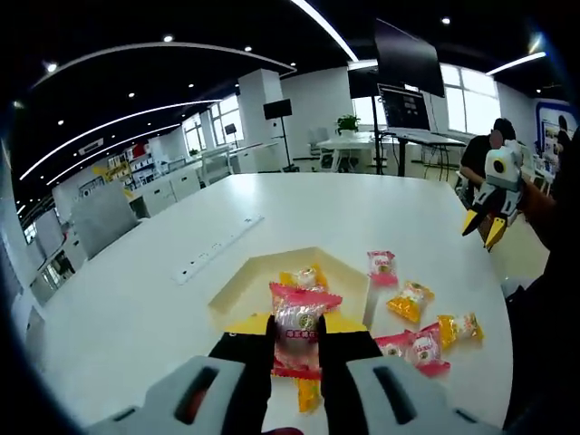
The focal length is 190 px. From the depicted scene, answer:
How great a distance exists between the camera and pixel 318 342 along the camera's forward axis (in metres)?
0.088

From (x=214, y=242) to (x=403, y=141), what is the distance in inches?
39.91

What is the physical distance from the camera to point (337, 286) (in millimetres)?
263

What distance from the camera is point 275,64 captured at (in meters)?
3.315

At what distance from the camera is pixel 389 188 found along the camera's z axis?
589 millimetres

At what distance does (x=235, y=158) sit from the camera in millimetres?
2739

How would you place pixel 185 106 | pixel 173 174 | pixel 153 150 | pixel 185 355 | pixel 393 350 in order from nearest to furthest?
pixel 393 350, pixel 185 355, pixel 173 174, pixel 185 106, pixel 153 150

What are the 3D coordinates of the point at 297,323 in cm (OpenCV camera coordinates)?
(0.1, 5.7, 9.6)

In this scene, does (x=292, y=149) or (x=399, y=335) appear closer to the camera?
(x=399, y=335)

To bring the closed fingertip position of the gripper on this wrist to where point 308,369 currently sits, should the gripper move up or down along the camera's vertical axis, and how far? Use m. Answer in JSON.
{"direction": "down", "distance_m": 0.034}

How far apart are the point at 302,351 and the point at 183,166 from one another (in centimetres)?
423.7

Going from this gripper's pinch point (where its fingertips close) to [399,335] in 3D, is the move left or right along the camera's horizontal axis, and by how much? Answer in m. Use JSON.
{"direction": "right", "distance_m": 0.120}

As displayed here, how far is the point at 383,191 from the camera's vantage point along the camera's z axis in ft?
1.868

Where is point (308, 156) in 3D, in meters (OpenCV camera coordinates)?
(0.343, -1.747, 4.963)

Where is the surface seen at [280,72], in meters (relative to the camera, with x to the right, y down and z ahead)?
(-0.391, -3.777, 3.758)

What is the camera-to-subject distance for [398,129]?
27.69 inches

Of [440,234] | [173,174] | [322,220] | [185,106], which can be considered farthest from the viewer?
[185,106]

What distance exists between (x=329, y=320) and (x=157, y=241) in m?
0.610

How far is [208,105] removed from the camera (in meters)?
4.977

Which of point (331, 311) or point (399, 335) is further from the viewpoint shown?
point (399, 335)

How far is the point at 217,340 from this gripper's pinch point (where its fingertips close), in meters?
0.172

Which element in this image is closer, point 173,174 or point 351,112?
point 173,174

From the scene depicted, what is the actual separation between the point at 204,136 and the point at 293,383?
22.254 ft

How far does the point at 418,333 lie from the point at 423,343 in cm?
1.8

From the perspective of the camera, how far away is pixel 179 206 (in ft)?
2.522

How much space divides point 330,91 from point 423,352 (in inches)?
201.72

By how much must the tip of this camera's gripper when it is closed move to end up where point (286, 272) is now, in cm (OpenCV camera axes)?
(-1.2, 3.3, 18.0)
